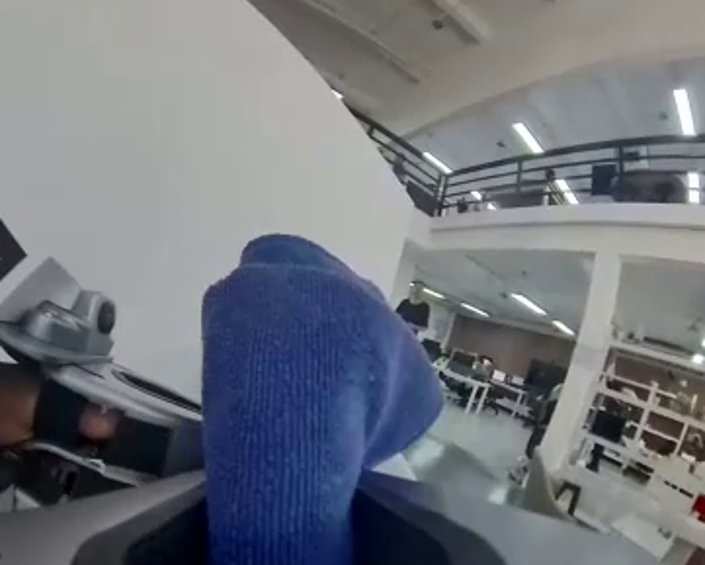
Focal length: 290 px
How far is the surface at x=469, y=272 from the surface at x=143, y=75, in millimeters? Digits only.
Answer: 5284
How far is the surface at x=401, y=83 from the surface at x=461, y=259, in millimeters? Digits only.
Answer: 3941
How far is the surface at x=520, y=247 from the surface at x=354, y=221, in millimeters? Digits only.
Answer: 2281
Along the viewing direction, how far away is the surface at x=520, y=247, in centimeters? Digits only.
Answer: 326.6
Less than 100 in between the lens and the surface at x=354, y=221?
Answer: yes
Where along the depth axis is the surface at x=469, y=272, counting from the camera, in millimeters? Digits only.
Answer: 5325
